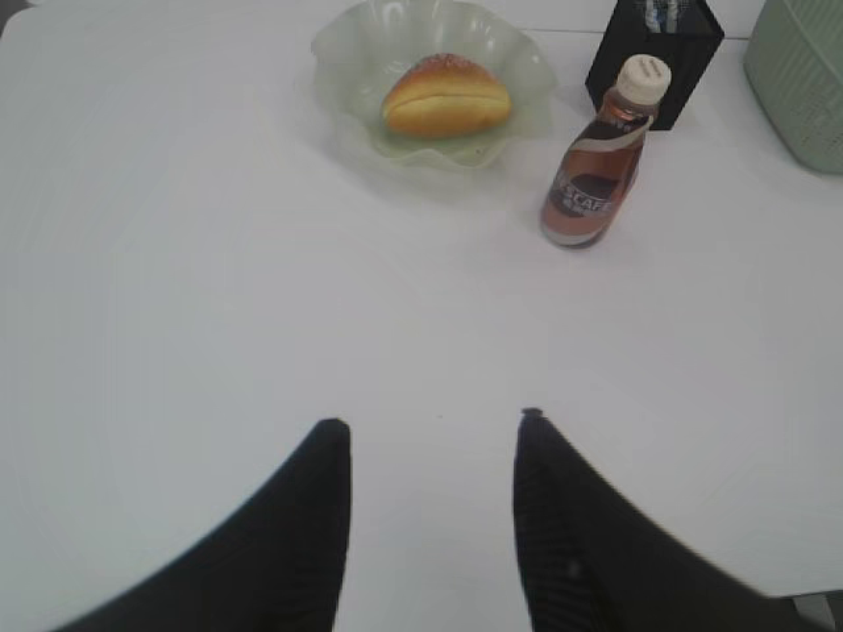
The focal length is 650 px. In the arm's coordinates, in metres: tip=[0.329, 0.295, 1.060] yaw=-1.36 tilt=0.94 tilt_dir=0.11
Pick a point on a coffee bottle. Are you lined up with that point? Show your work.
Coffee bottle: at (596, 177)
Spot straight below the gripper: (351, 628)
Gap right in the image ≈ 0.151 m
Gap up in the image ≈ 0.286 m
Image right, in the arm's axes = (cos(yaw), sin(yaw)) = (cos(-1.36), sin(-1.36)) = (0.209, -0.978)
Image up, in the arm's axes = (-sin(yaw), cos(yaw)) = (0.978, 0.209)
Move = gap right × image right + gap up × image up = 0.151 × (0.209, -0.978) + 0.286 × (0.978, 0.209) = (0.311, -0.088) m
New position = tip + move = (0.329, 0.295) + (0.311, -0.088) = (0.640, 0.207) m
Distance to move = √(0.311² + (-0.088)²) = 0.323 m
Lined up (within 0.02 m)? 0.323 ≥ 0.02, so no
